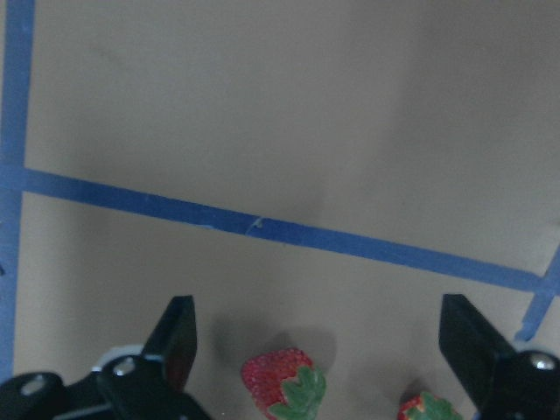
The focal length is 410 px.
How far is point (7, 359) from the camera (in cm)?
18.7
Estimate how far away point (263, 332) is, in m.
0.189
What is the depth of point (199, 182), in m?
0.165
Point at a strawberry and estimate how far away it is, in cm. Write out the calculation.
Pixel: (283, 381)
Edge pixels: (244, 383), (325, 383)
Size in pixels = 325 - 244 = 81 px
Real size ≈ 3.5 cm
Depth = focal length × real size / size in pixels = 410 × 3.5 / 81 = 17.7 cm
